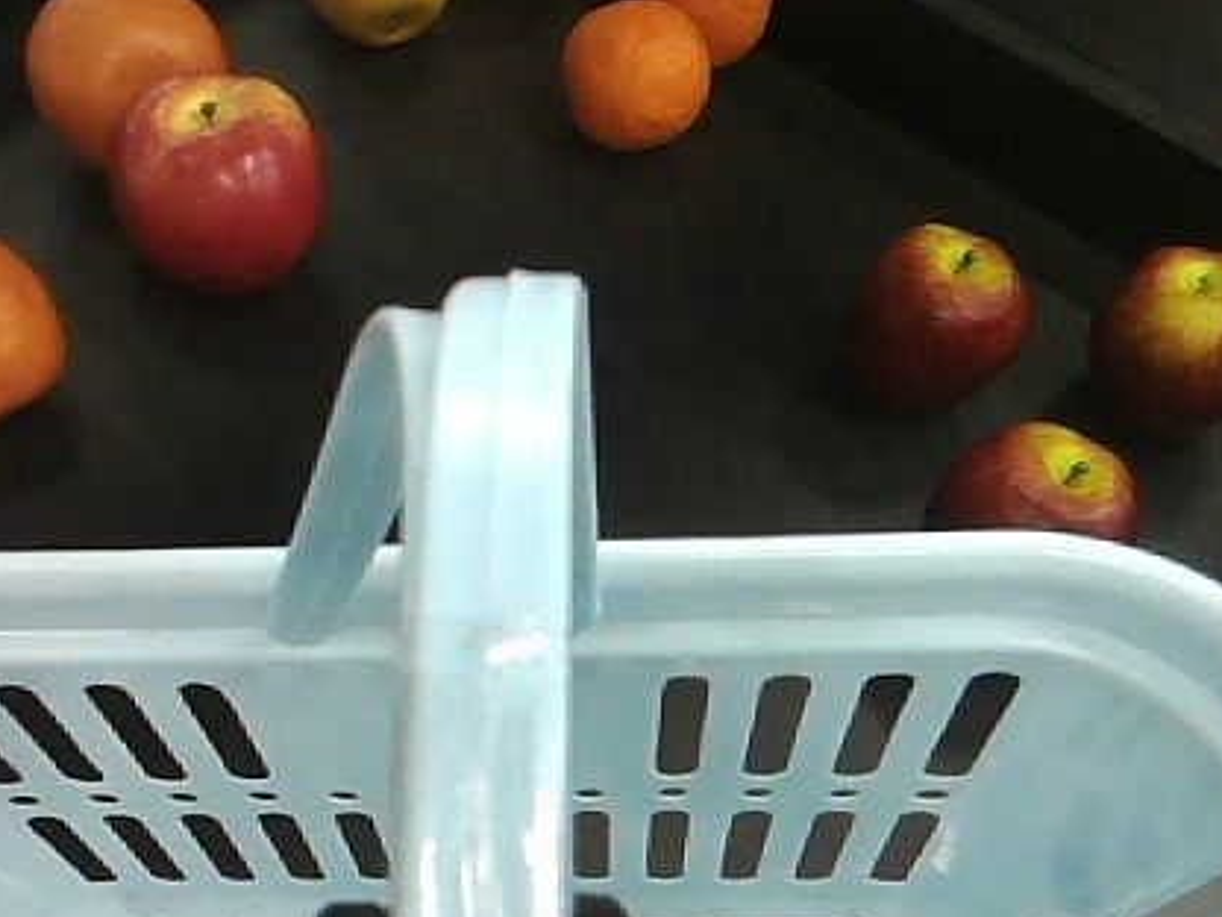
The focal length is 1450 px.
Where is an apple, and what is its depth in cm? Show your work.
Location: (218, 183)
Endpoints: (215, 74), (215, 292)
Size in the image = 292 − 74 = 218 px
Actual size ≈ 9.2 cm
Depth = focal length × actual size ÷ size in the image = 1450 × 9.2 ÷ 218 = 61.2 cm
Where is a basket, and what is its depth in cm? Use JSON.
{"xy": [1003, 836], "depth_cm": 27.8}
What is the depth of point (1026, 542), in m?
0.22
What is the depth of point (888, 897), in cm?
32.5
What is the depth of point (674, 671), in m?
0.24
